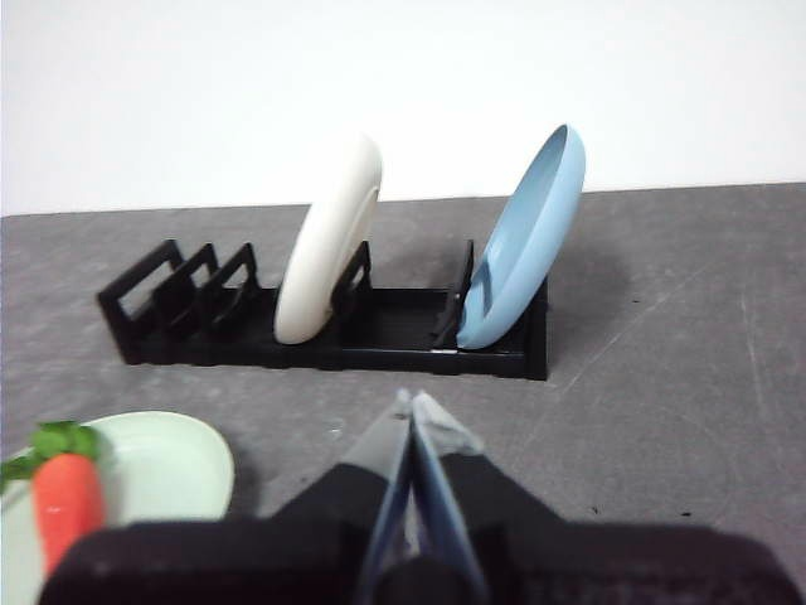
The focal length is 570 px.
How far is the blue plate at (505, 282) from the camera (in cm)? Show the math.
Real span ≈ 17.1 cm
Opposite edges: (476, 349), (576, 132)
Span in pixels = √((576 − 476)² + (349 − 132)²) = 239 px
Distance from the camera = focal length × real span ÷ span in pixels = 570 × 17.1 ÷ 239 = 40.8 cm
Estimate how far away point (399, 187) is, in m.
0.826
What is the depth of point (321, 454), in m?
0.421
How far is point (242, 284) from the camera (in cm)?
58.6
